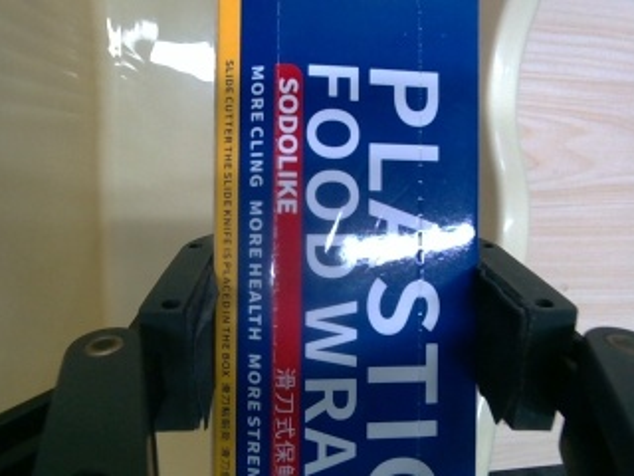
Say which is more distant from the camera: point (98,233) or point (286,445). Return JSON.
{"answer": "point (98,233)"}
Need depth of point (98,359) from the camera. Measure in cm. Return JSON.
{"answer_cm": 6.1}
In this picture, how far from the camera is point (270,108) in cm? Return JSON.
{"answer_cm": 8.4}
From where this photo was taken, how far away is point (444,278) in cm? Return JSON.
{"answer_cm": 8.8}
